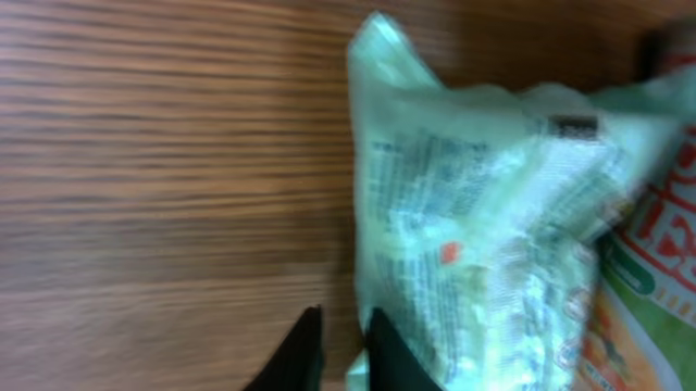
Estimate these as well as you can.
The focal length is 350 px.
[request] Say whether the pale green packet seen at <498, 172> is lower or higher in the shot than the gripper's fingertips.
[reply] The pale green packet seen at <498, 172> is higher in the shot.
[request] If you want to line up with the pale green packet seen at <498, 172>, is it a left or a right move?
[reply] Right, judging by the image.
